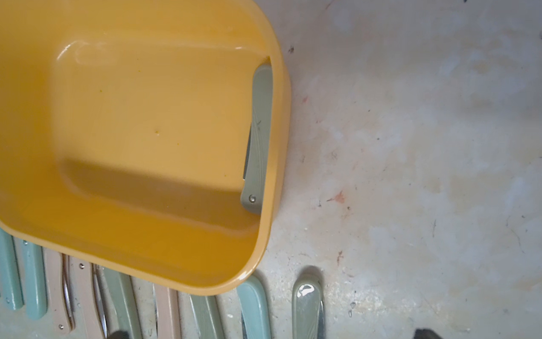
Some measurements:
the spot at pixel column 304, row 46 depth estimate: 7.7 inches.
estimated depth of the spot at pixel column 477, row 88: 6.6 inches.
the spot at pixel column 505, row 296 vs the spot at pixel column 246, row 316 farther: The spot at pixel column 246, row 316.
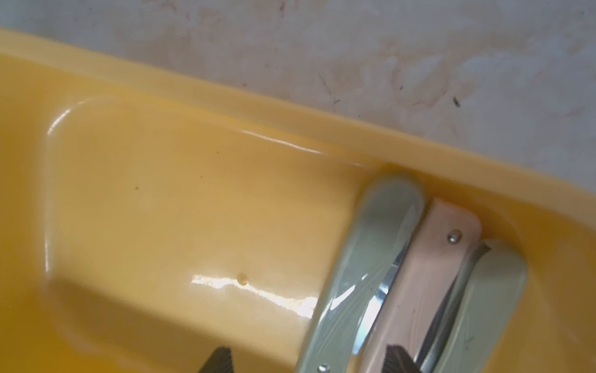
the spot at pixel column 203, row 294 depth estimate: 6.2 inches.
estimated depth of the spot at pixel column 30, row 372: 5.8 inches.
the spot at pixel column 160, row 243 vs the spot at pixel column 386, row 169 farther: The spot at pixel column 160, row 243.
